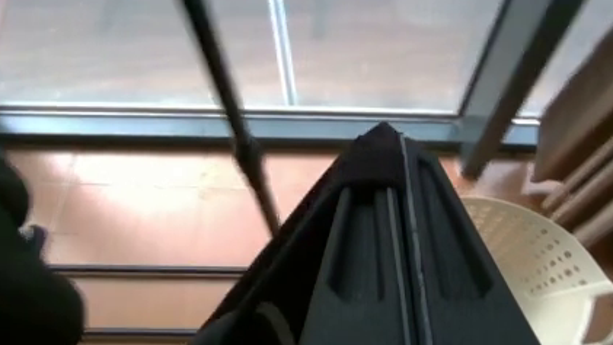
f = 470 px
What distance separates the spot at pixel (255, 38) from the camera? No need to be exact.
42in
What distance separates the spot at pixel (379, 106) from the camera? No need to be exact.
50in
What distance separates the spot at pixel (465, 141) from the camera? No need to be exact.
48in
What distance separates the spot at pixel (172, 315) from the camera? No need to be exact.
46in
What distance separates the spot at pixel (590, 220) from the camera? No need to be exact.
42in
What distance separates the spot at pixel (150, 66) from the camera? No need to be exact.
47in
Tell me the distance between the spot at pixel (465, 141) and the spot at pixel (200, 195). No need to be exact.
28in
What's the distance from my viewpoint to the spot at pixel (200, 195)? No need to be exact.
50in
